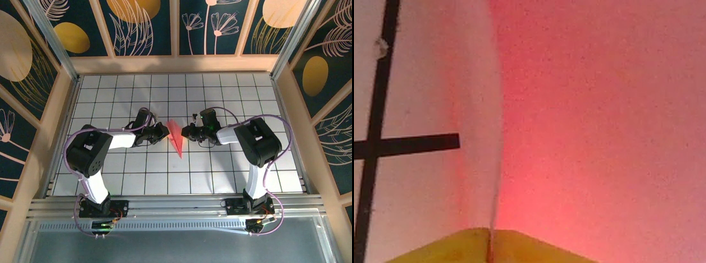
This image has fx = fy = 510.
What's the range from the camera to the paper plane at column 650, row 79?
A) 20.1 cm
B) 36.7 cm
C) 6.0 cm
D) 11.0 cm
D) 11.0 cm
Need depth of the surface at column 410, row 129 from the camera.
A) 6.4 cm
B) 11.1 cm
B) 11.1 cm
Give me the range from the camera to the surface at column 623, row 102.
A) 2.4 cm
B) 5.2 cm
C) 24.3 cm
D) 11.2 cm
D) 11.2 cm
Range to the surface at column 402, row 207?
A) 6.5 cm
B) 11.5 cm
B) 11.5 cm
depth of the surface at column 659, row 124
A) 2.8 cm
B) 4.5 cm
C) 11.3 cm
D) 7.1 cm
C) 11.3 cm
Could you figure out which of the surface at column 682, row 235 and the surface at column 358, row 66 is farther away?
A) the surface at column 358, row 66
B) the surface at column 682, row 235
B) the surface at column 682, row 235
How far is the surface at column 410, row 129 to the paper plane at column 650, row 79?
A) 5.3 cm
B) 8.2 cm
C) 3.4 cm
A) 5.3 cm
